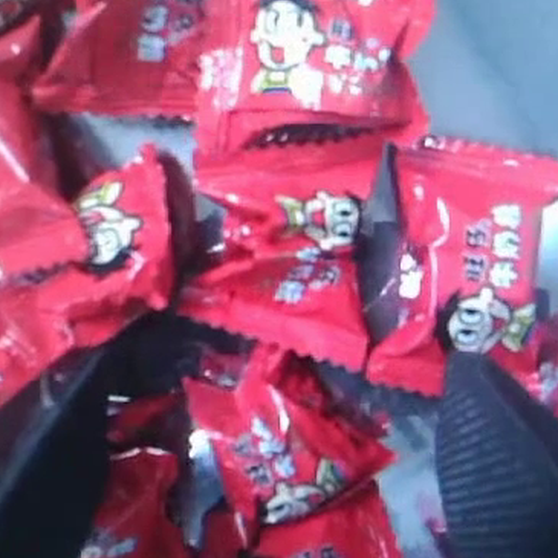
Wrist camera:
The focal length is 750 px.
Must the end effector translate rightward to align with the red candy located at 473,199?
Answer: yes
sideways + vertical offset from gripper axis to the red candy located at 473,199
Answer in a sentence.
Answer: The in-plane displacement from the gripper axis to the red candy located at 473,199 amounts to 3.2 cm to the right and 2.8 cm up.
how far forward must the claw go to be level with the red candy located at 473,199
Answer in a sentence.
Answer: Ignoring sideways offset, the red candy located at 473,199 is ahead of the fingertips along the approach axis by 1.5 cm.
